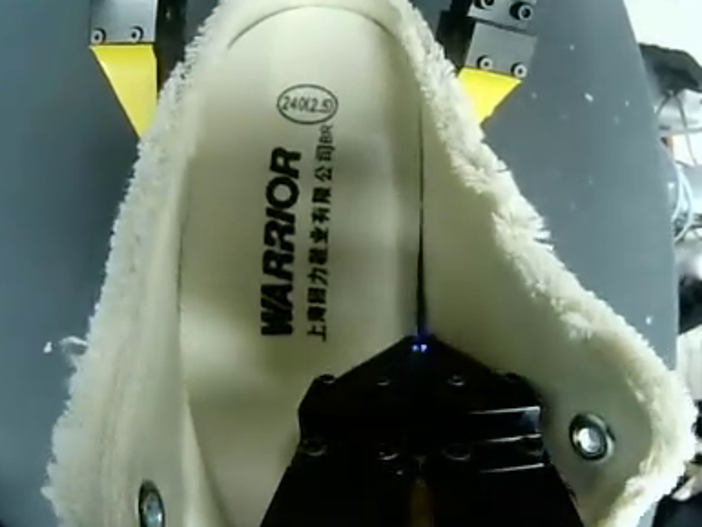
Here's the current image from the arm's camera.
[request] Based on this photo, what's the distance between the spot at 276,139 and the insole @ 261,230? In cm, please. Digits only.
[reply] 2.4
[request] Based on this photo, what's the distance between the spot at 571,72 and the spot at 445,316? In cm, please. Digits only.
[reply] 14.3
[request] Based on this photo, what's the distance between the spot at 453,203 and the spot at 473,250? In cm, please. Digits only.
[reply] 1.3
